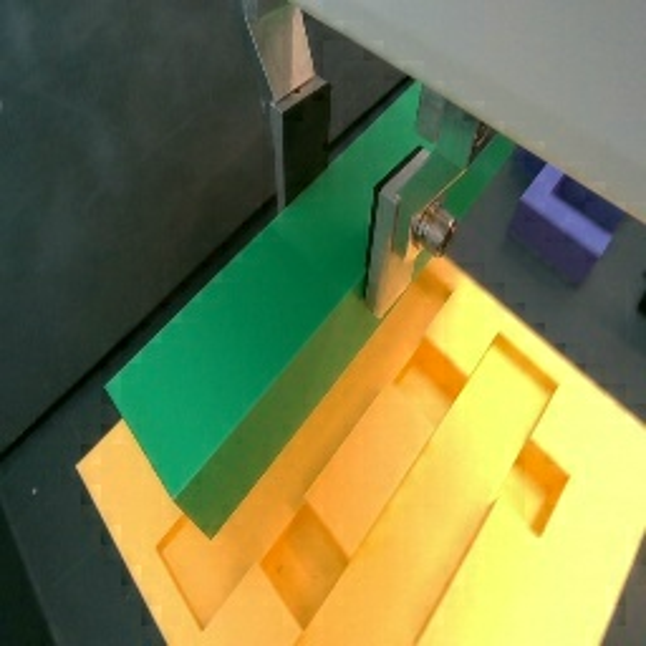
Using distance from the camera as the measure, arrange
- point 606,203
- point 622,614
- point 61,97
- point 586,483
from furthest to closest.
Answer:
point 606,203 → point 61,97 → point 622,614 → point 586,483

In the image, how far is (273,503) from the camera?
0.21 meters

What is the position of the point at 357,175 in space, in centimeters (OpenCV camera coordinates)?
(1.6, -4.3, 14.9)

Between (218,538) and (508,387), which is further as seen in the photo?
(508,387)

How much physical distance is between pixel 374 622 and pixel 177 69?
31.6 centimetres

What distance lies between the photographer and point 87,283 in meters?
0.29

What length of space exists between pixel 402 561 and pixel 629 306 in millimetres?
252

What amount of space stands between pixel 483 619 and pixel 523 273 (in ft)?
0.72

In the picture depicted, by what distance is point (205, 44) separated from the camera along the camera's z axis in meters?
0.32

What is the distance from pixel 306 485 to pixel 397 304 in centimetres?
10.8

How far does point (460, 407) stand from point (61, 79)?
310mm

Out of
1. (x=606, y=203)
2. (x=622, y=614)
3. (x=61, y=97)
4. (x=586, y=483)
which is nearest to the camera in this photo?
(x=586, y=483)

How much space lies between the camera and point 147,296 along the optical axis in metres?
0.31

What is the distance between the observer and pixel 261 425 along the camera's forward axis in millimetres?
121

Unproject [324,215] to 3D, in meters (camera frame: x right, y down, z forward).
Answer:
(0.003, -0.030, 0.141)

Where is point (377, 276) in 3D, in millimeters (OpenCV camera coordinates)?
(19, -11, 122)

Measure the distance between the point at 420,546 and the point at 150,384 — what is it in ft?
0.50

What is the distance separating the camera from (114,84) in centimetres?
28.7

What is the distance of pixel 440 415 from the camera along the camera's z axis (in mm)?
243

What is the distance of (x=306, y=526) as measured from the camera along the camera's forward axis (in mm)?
222

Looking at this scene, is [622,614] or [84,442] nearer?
[622,614]

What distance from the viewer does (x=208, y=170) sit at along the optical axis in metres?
0.33

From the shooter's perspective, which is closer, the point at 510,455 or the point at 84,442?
the point at 510,455
